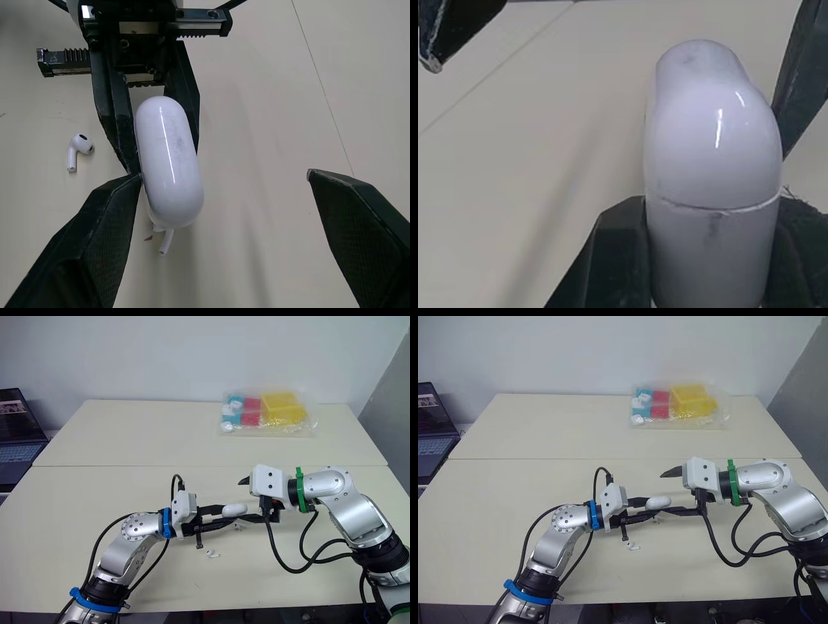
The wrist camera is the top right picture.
For the lid located at (703, 109), is its width over 0.04 metres? Answer: no
